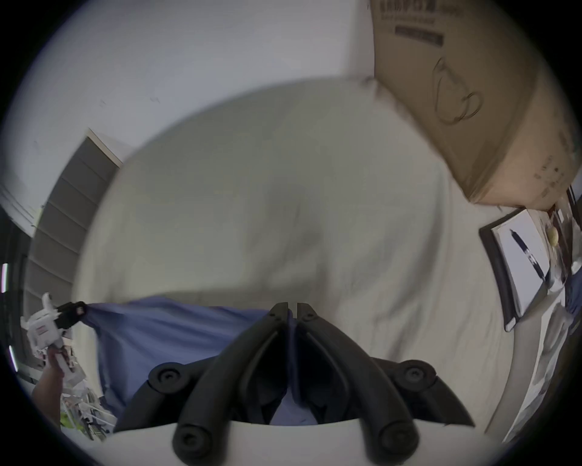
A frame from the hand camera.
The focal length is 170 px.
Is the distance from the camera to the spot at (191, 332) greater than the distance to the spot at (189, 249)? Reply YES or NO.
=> NO
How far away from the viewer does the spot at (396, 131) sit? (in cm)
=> 25.6 cm
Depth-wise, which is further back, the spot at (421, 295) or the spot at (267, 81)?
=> The spot at (267, 81)
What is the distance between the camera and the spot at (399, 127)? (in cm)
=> 26.1 cm
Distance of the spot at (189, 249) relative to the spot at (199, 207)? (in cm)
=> 7.6 cm
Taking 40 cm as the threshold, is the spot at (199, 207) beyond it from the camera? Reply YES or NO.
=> NO
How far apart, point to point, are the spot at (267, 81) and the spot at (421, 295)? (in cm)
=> 76.6 cm
